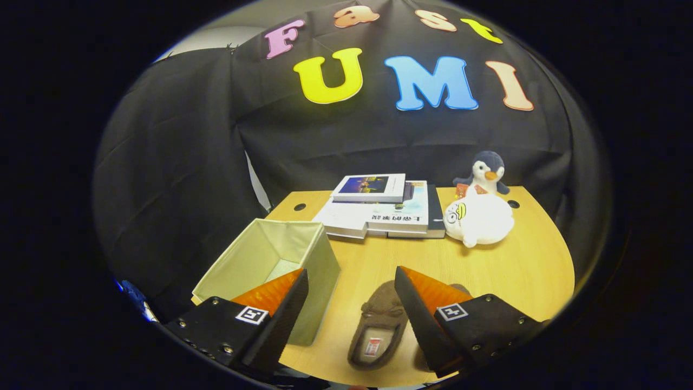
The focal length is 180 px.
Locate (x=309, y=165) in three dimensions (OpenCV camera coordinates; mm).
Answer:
(-212, -213, 879)

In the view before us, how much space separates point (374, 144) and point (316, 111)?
1.061 ft

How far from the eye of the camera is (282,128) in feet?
2.604

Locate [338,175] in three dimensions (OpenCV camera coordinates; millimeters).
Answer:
(-66, -148, 873)

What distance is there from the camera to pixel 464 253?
0.363 metres

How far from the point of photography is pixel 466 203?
0.391 metres

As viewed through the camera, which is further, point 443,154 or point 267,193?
point 267,193

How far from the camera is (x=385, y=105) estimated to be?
24.70 inches

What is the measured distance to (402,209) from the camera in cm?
47.7

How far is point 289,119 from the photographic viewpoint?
0.759 meters

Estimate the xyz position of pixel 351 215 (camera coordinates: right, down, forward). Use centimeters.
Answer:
(0.1, 4.6, 49.7)

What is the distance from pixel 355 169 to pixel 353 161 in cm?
4.9

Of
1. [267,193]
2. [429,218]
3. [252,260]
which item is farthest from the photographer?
[267,193]

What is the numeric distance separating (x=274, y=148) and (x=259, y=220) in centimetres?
66.3

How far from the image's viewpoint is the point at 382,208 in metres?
0.501

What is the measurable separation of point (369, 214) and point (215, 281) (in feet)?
1.405

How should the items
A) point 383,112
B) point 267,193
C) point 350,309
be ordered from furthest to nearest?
point 267,193 → point 383,112 → point 350,309

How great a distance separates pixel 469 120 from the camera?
53.2 cm

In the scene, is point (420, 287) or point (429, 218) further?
point (429, 218)

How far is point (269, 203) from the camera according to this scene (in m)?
1.133

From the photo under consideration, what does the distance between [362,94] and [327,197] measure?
0.543 meters

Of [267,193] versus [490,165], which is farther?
[267,193]

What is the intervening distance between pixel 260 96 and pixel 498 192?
3.807 ft
